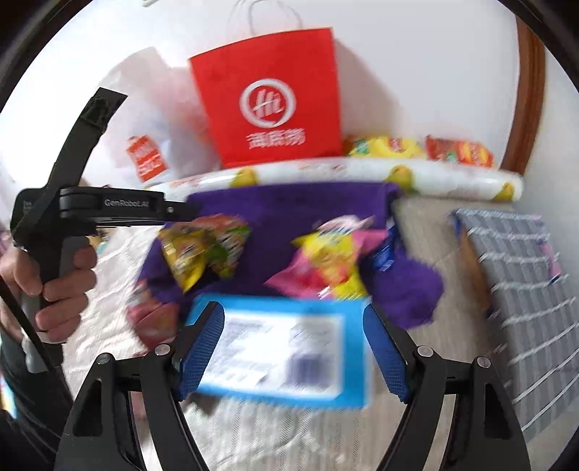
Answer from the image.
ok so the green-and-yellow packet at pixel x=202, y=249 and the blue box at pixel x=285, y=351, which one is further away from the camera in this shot the green-and-yellow packet
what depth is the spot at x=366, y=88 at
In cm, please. ~34.0 cm
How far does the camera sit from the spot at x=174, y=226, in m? ~0.254 m
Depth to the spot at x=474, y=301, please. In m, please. ~0.200 m
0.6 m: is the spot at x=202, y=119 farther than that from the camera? no
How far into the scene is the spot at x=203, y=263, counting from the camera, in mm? ~246 mm
